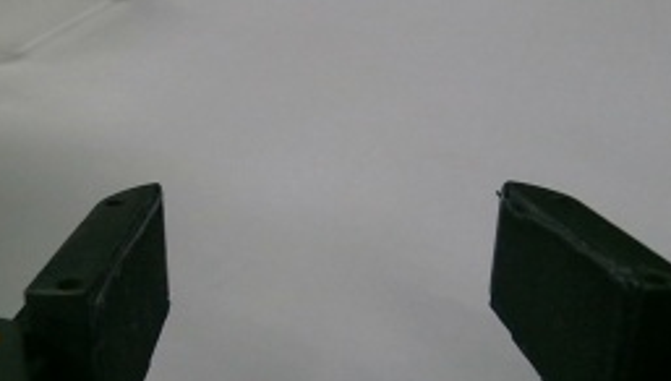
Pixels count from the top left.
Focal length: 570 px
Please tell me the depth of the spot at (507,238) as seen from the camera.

9.6 cm

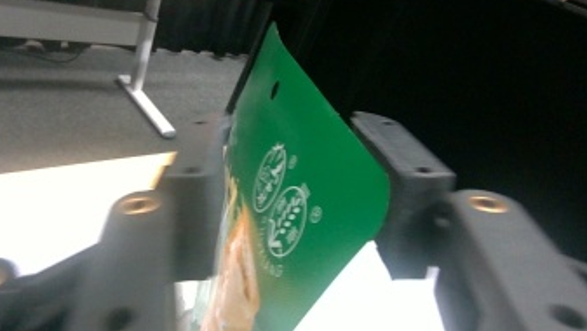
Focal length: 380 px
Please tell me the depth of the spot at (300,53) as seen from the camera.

144.0 cm

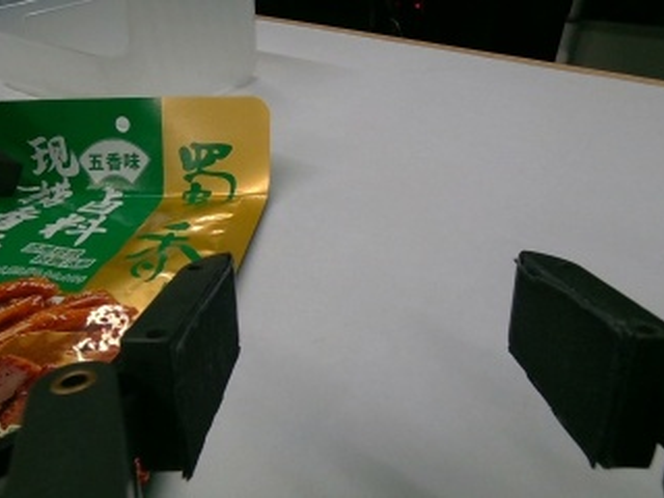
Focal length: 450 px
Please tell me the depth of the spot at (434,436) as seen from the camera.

14.0 cm

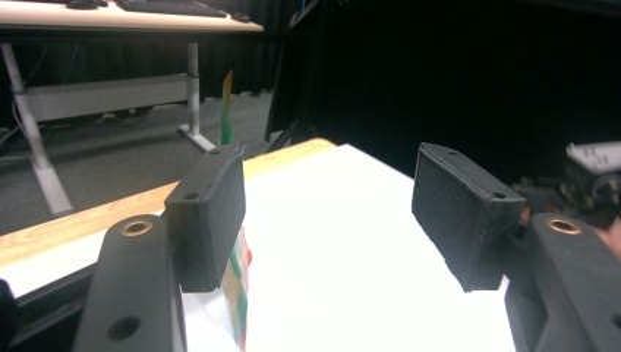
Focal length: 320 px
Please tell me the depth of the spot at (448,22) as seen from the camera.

111.9 cm

